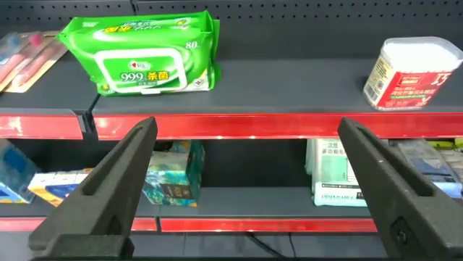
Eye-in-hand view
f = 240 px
Does a rightward nudge carry the standing tub at pixel (x=413, y=72) away from the centre or toward the centre of the image? -> Away from the centre
Panning which way, right or left, would be a mistake if you want the green wipes pack at pixel (x=142, y=54) centred in the shot? -> Right
